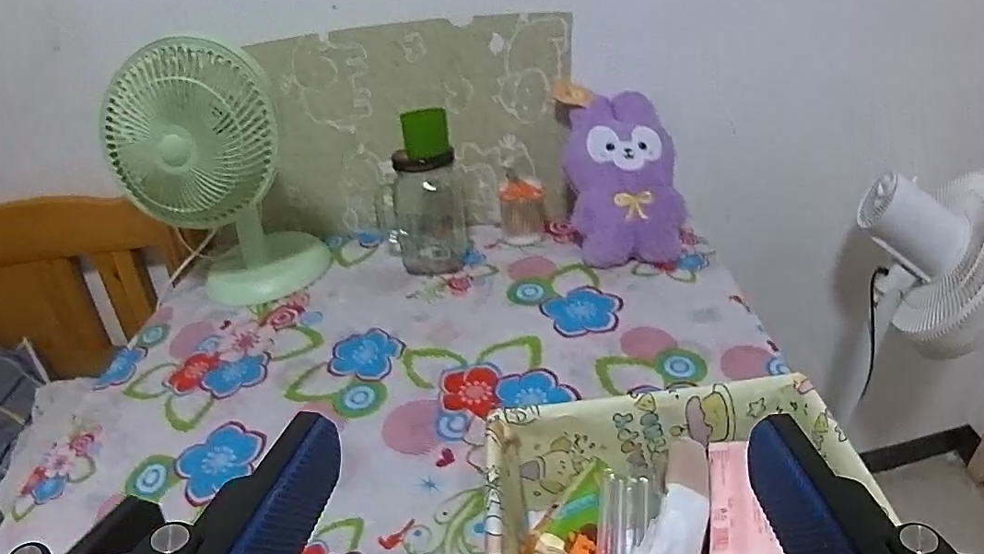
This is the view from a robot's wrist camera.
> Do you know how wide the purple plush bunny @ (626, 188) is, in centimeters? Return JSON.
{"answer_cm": 13}
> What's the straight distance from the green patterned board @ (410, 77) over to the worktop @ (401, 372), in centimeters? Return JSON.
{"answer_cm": 39}
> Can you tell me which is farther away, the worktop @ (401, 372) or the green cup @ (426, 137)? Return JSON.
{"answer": "green cup"}
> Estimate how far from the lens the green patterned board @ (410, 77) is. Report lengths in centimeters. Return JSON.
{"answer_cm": 68}
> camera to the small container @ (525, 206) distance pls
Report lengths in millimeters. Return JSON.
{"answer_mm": 679}
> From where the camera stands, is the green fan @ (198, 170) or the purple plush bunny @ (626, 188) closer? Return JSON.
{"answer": "green fan"}
